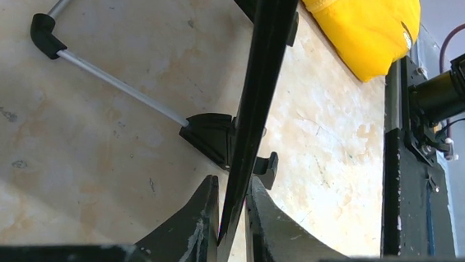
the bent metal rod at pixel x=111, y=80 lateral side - left
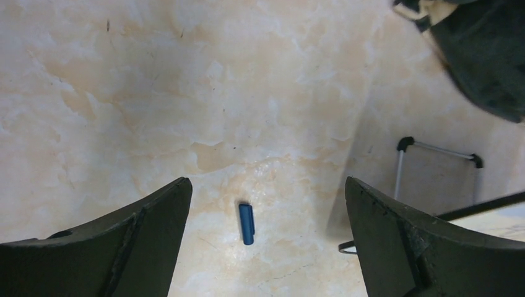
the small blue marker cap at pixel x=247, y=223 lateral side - left
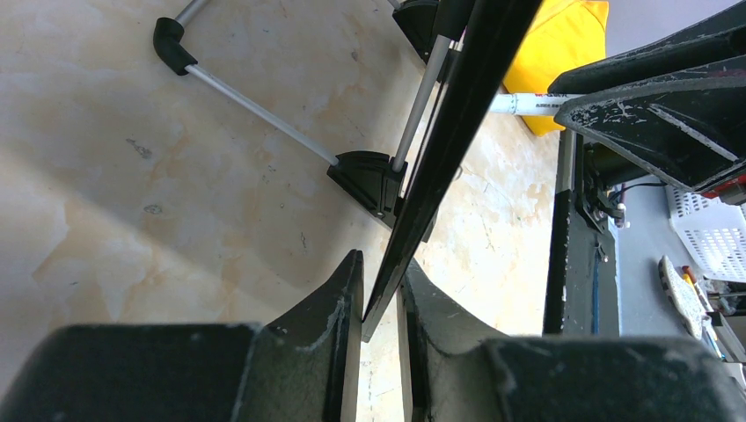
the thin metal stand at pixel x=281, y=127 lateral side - left
